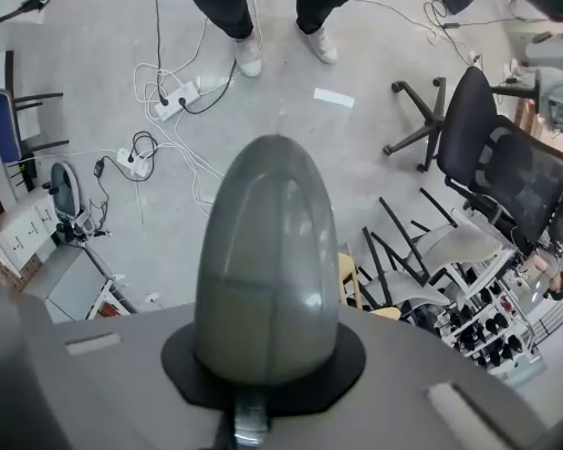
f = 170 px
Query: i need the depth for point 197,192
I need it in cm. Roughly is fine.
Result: Approx. 94 centimetres
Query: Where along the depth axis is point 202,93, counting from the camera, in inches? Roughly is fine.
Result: Approx. 24 inches
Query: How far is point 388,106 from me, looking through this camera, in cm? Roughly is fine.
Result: Approx. 74 centimetres
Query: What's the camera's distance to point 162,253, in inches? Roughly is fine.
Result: Approx. 48 inches
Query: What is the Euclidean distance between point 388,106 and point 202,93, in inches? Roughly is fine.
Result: Approx. 40 inches
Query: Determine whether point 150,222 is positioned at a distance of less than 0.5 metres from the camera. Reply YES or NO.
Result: NO
